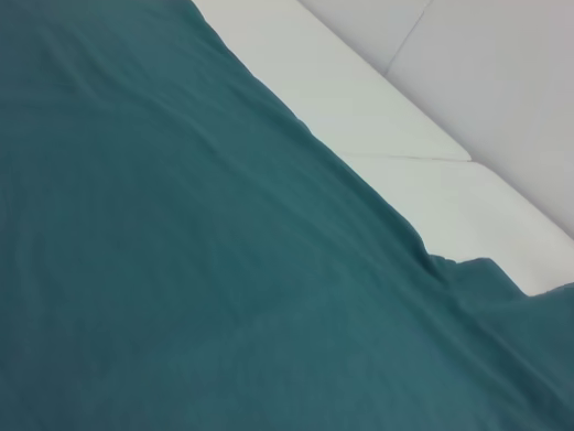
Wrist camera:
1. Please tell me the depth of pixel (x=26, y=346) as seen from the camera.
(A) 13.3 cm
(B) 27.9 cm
B
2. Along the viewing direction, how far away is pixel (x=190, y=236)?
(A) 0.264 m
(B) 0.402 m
B
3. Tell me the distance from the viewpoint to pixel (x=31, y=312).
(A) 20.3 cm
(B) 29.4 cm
B
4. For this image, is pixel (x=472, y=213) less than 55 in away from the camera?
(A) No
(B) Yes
B
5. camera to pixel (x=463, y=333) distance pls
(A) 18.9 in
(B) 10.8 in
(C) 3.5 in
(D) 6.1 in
A
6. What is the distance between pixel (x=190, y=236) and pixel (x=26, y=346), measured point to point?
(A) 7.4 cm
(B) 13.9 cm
B
